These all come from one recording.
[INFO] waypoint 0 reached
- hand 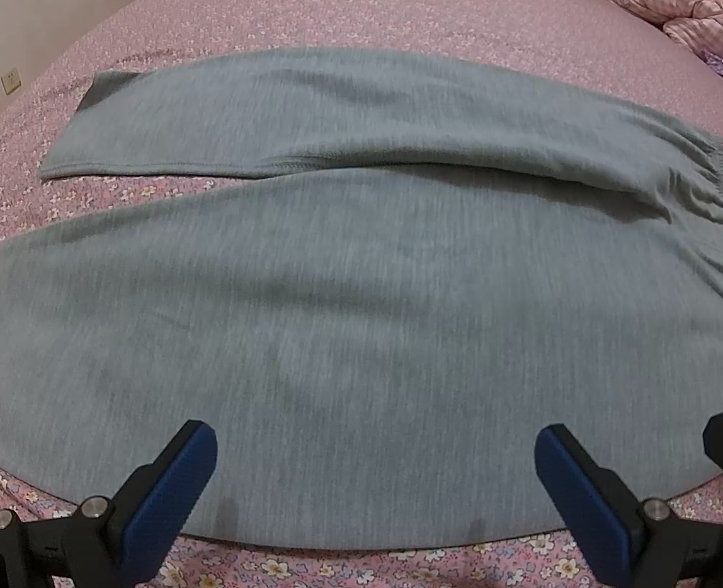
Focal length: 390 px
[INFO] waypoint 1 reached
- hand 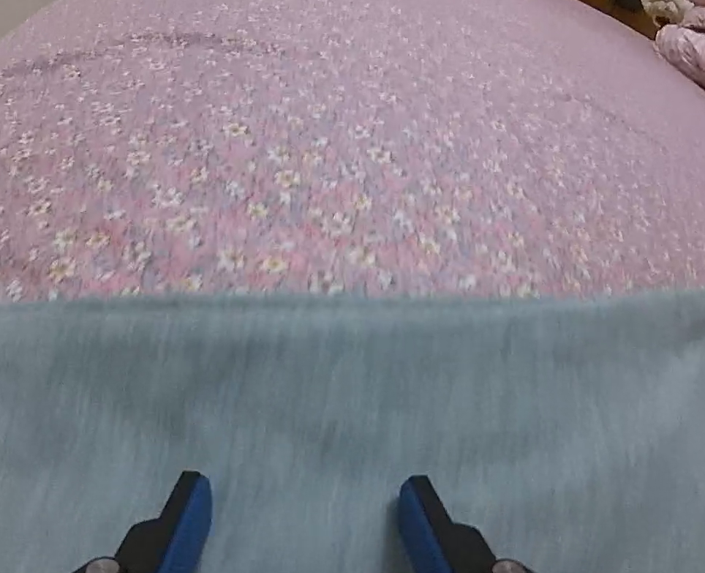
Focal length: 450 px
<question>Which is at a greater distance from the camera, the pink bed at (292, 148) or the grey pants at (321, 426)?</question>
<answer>pink bed</answer>
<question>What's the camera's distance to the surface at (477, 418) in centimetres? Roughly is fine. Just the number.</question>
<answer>13</answer>
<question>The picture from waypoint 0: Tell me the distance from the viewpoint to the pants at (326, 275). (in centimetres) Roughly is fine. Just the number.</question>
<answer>16</answer>
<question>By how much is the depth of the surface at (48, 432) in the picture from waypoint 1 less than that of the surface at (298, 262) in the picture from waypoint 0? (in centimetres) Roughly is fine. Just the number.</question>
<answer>6</answer>
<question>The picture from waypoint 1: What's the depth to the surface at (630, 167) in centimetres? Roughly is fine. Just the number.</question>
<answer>28</answer>
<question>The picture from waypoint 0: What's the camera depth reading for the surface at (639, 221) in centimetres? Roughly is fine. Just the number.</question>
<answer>19</answer>
